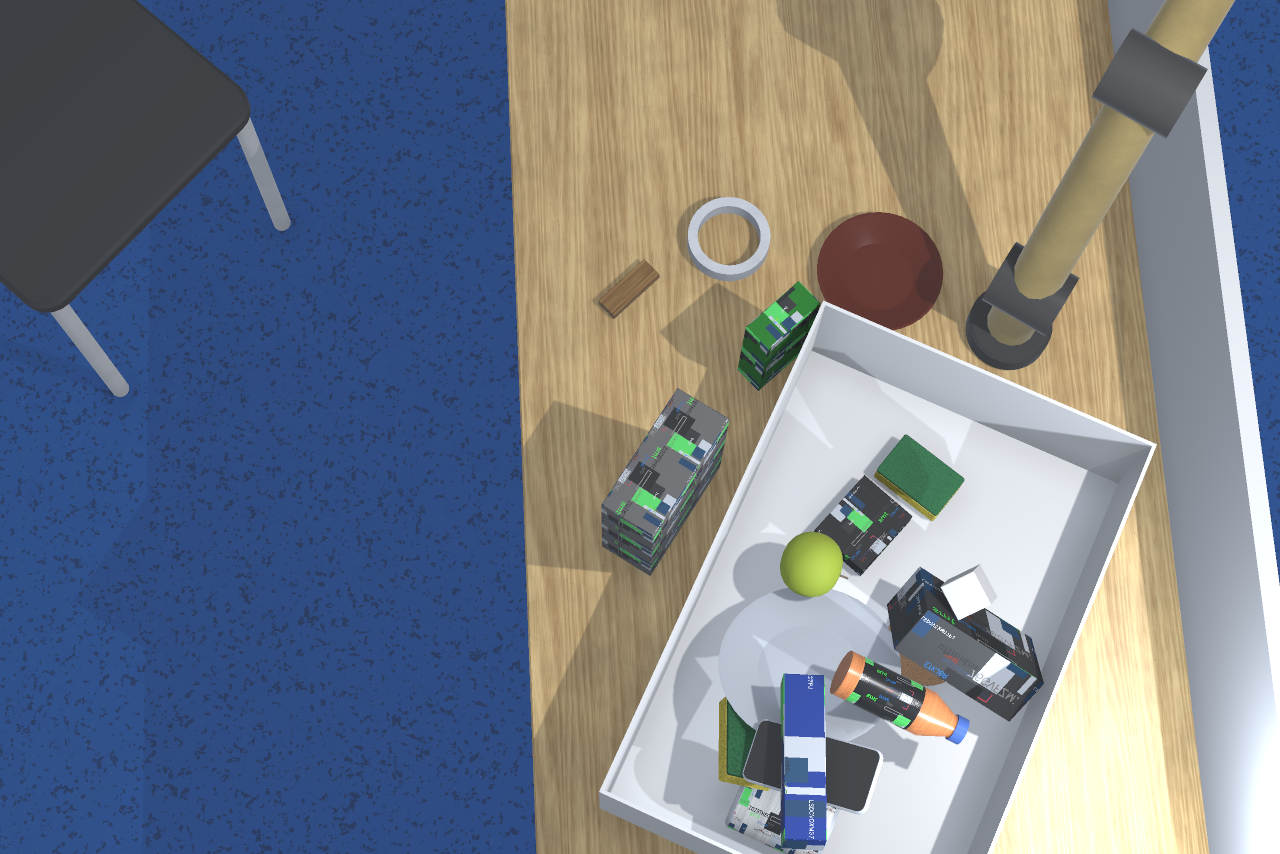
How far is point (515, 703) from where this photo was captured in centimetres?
336.2

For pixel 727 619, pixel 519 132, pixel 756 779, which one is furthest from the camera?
pixel 519 132

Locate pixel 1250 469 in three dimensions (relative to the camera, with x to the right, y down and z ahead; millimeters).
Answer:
(631, 44, 2231)

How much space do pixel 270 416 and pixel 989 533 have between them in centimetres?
139.9

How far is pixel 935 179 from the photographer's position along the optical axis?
2.641 metres

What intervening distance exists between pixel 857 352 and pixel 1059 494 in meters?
0.292

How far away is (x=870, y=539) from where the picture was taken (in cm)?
248.4

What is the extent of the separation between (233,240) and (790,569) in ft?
4.962

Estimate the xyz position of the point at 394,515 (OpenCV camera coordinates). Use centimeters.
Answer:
(-39.2, 14.1, 344.0)

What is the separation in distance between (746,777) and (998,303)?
1.973 ft

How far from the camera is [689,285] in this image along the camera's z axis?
2.599 metres

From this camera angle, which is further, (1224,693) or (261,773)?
(261,773)

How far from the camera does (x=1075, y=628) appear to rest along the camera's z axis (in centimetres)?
234.4

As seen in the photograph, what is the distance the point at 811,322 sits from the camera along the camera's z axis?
8.112ft

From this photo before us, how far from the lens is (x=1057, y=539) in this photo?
2517 mm

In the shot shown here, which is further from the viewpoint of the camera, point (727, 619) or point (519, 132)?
point (519, 132)

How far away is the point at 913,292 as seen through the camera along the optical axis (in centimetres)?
259.4

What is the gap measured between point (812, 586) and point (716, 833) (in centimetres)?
30.0

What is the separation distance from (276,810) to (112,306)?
87.0cm

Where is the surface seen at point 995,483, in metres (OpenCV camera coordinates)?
(0.418, 0.066, 2.534)

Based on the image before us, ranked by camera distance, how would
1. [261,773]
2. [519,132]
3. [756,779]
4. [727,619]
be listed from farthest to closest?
1. [261,773]
2. [519,132]
3. [727,619]
4. [756,779]

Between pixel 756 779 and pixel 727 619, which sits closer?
pixel 756 779

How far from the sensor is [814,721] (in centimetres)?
230.5
